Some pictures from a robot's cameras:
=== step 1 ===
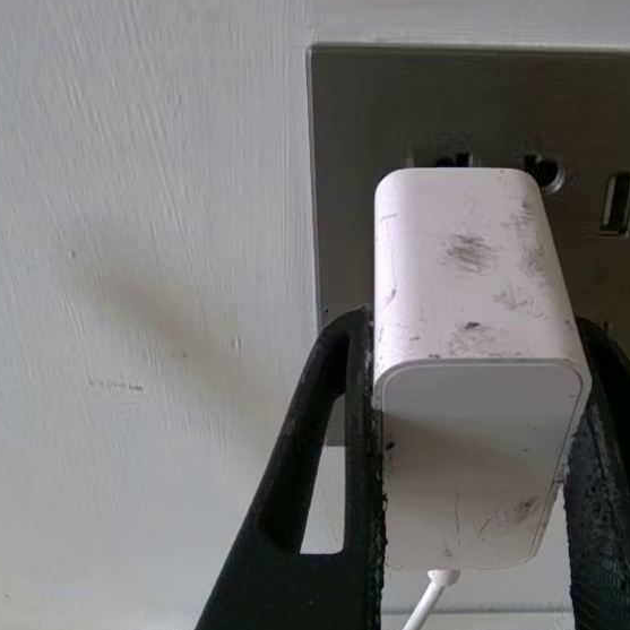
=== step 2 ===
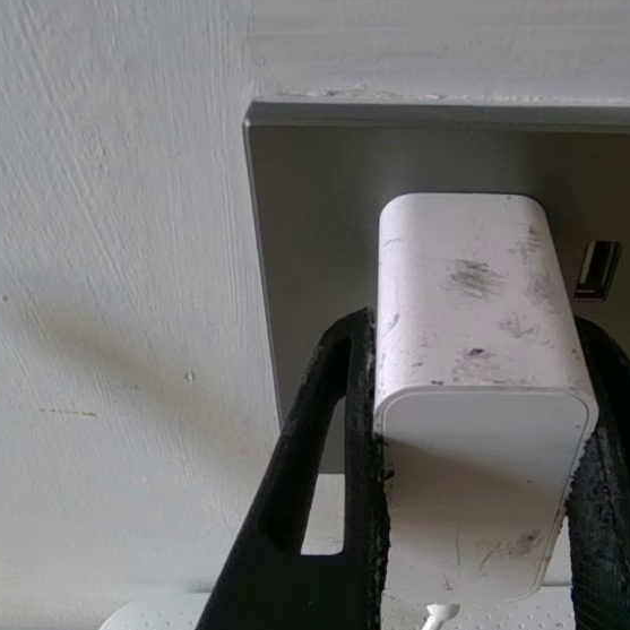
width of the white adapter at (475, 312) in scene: 1.1 in
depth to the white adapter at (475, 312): 4.1 in
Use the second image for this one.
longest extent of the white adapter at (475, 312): 2.7 in
